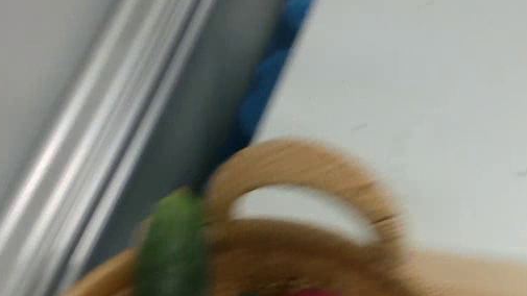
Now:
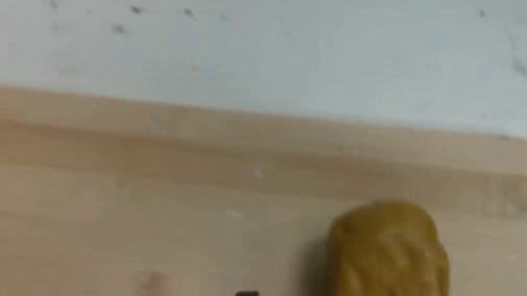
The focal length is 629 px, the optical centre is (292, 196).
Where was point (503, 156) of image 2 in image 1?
out of view
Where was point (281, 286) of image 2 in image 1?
out of view
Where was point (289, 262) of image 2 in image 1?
out of view
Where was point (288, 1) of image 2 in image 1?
out of view
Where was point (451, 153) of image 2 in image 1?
out of view
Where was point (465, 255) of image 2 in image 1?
out of view
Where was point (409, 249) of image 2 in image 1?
out of view
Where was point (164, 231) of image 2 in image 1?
out of view
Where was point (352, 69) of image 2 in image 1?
out of view
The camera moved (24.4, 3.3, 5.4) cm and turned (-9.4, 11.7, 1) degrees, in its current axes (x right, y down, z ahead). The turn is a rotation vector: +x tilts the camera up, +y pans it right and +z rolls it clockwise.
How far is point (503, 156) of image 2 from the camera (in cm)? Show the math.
Match in image 1: out of view, so can't triangulate
Depth by eye ≈ 34.1 cm
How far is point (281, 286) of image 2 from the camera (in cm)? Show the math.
Match in image 1: out of view, so can't triangulate
Depth by eye ≈ 32.2 cm
